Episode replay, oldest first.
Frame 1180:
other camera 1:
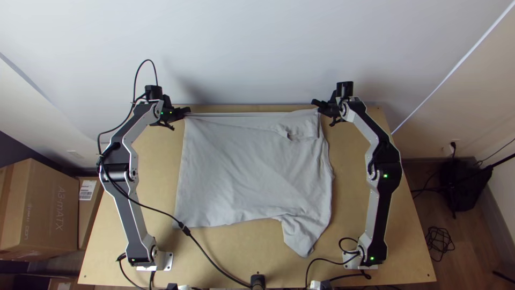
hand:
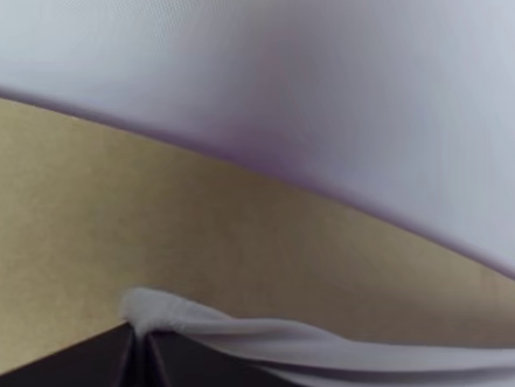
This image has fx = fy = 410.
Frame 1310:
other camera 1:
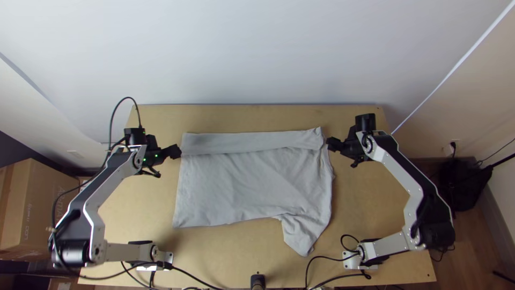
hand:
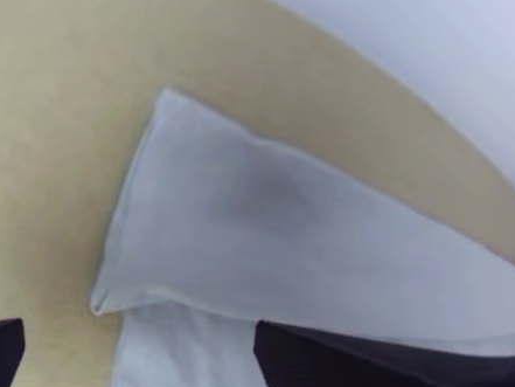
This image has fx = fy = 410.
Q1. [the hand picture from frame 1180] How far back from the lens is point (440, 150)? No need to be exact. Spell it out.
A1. Twenty-two centimetres.

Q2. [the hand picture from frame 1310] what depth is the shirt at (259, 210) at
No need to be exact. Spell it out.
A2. Twenty-three centimetres.

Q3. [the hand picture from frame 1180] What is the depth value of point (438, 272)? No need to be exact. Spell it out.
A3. Twenty-seven centimetres.

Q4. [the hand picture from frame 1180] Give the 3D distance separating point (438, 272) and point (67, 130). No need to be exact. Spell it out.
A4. Twenty-five centimetres.

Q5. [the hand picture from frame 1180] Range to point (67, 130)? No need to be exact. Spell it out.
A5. Sixteen centimetres.

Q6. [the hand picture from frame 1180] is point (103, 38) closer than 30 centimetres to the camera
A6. Yep.

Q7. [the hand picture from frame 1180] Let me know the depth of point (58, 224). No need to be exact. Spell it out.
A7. Fourteen centimetres.

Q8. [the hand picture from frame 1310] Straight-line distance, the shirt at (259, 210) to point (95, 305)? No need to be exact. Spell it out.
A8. Eleven centimetres.

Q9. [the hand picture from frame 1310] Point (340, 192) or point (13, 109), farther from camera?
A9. Point (340, 192).

